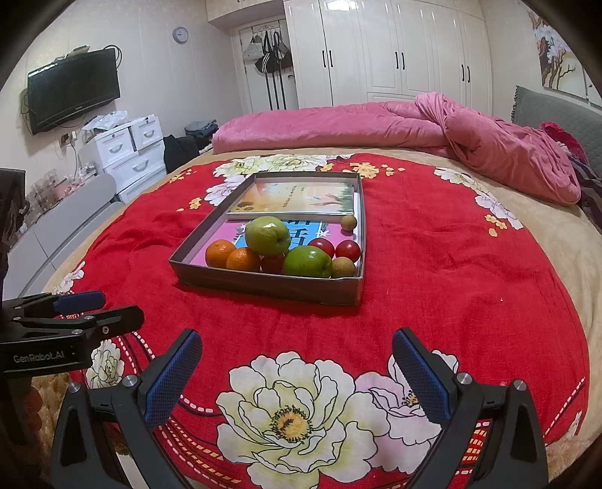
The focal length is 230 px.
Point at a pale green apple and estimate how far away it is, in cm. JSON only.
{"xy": [266, 233], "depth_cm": 22.0}
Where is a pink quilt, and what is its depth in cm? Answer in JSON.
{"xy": [437, 131], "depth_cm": 61.3}
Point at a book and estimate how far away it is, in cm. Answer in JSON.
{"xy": [314, 201], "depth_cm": 38.2}
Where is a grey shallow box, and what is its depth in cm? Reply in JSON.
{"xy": [324, 291], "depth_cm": 21.6}
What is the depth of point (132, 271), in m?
0.285
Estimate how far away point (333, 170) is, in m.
0.494
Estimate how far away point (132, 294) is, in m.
0.249
